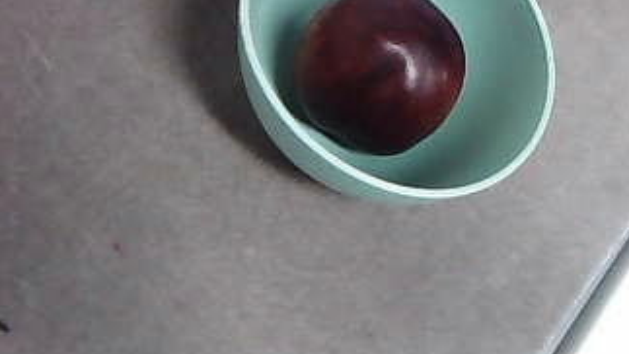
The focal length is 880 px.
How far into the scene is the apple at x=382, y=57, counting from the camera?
0.304 m
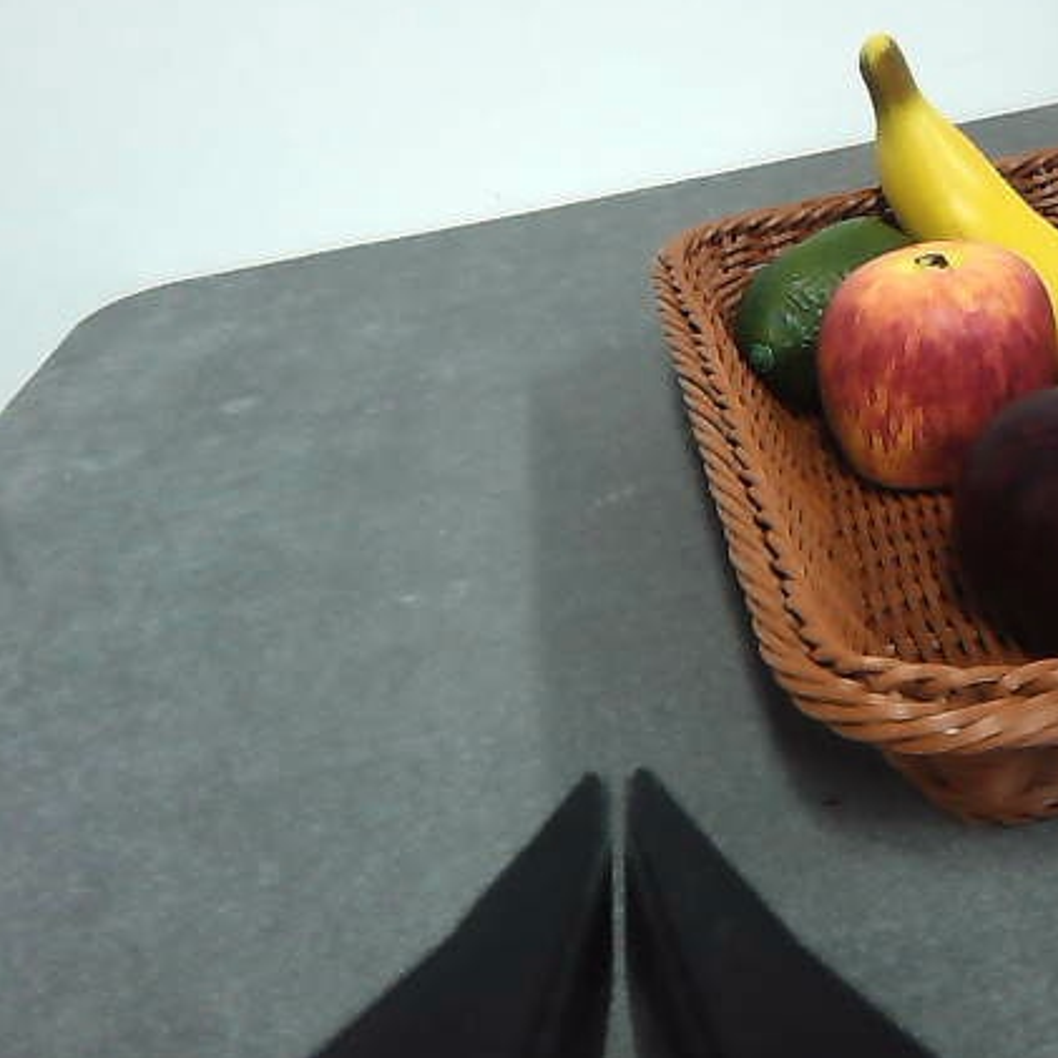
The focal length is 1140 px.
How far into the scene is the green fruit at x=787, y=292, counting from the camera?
0.383 m
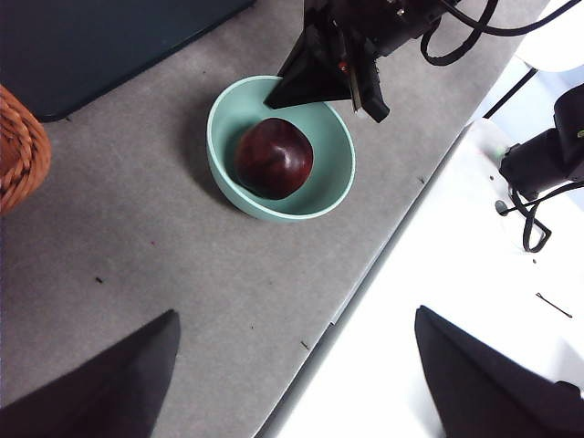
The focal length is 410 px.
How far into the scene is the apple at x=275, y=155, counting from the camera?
0.304 m
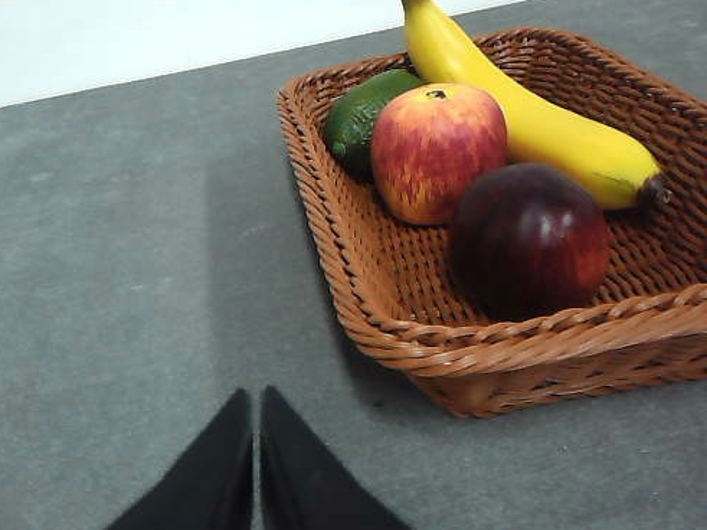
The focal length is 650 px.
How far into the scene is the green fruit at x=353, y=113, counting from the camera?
0.383 m
